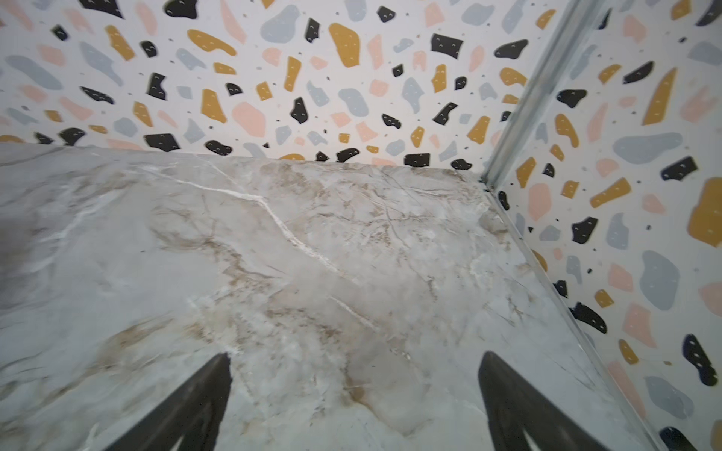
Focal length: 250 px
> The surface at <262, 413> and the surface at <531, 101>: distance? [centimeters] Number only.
57.0
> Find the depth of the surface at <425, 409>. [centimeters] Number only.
23.8
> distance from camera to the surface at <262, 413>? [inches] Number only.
8.8
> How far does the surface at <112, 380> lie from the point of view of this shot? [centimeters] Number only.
22.6
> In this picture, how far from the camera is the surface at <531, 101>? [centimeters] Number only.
44.1
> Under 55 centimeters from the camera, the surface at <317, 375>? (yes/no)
Yes.
